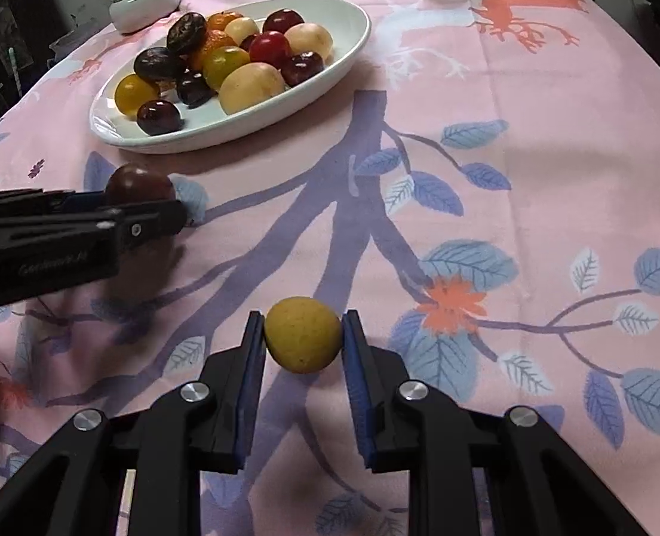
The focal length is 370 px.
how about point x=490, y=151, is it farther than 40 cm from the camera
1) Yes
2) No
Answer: 2
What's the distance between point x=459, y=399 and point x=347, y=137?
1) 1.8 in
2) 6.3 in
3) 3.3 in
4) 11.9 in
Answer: 2
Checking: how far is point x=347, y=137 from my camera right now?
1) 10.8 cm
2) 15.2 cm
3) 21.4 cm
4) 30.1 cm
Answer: 3
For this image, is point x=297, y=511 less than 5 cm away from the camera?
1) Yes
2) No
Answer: 2
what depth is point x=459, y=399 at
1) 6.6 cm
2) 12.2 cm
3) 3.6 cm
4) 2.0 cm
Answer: 2
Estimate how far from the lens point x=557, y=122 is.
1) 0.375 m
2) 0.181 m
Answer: 2
